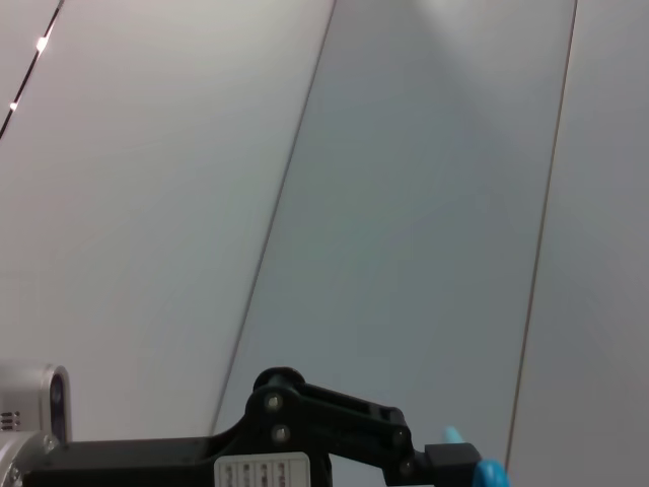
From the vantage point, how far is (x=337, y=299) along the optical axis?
741 mm

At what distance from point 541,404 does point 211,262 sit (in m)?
0.463

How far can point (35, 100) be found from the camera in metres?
0.687

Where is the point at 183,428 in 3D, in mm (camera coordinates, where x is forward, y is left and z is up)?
(793, 190, -236)

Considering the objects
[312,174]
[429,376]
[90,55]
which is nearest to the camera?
[429,376]

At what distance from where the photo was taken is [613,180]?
0.560m

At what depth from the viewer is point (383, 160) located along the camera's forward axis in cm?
77.5

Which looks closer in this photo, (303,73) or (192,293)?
(192,293)

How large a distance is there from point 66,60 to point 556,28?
54.5 centimetres

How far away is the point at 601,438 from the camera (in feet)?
1.592

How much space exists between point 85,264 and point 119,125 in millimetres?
172

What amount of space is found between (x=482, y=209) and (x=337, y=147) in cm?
27.0

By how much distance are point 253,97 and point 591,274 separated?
1.731 ft

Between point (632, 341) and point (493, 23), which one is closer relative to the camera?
point (632, 341)

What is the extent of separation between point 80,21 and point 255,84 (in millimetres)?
242

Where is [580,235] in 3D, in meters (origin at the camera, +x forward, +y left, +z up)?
(0.562, -0.227, 0.008)

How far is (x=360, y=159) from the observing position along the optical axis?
0.805 metres

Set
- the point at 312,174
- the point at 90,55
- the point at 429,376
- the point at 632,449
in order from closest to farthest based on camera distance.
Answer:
1. the point at 632,449
2. the point at 429,376
3. the point at 90,55
4. the point at 312,174

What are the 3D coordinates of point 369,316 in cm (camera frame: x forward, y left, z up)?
(69.7, -4.4, -8.1)

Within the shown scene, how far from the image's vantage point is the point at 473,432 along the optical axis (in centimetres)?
56.0

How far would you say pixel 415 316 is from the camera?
2.144 ft

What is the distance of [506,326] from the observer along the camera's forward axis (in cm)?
57.8

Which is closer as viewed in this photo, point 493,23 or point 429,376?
point 429,376
